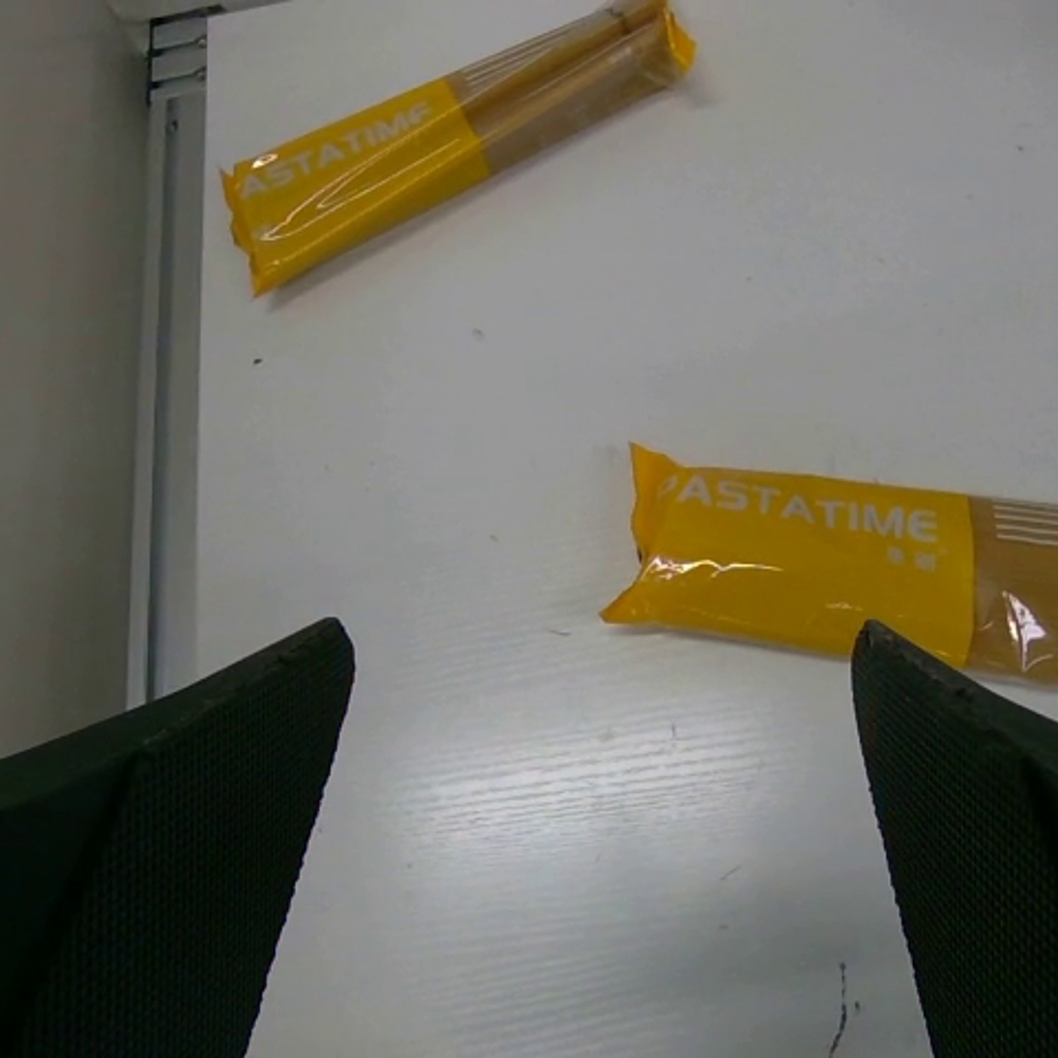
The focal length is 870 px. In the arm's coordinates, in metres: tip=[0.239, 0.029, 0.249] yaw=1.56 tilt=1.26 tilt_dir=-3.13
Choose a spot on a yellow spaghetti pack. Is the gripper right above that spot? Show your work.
Yellow spaghetti pack: at (314, 197)
Spot straight below the gripper: (666, 778)
Error right in the image ~ -0.183 m
Error up in the image ~ 0.296 m
Image right, in the arm's axes = (cos(yaw), sin(yaw)) = (cos(1.56), sin(1.56)) = (0.011, 1.000)
Image up, in the arm's axes = (-sin(yaw), cos(yaw)) = (-1.000, 0.011)
Move = error right * image right + error up * image up = -0.183 * (0.011, 1.000) + 0.296 * (-1.000, 0.011) = (-0.298, -0.180) m
New position = tip + move = (0.239, 0.029) + (-0.298, -0.180) = (-0.059, -0.151) m
Length of the move = sqrt((-0.298)**2 + (-0.180)**2) = 0.348 m
Lined up (within 0.02 m)? 0.348 >= 0.02, so no
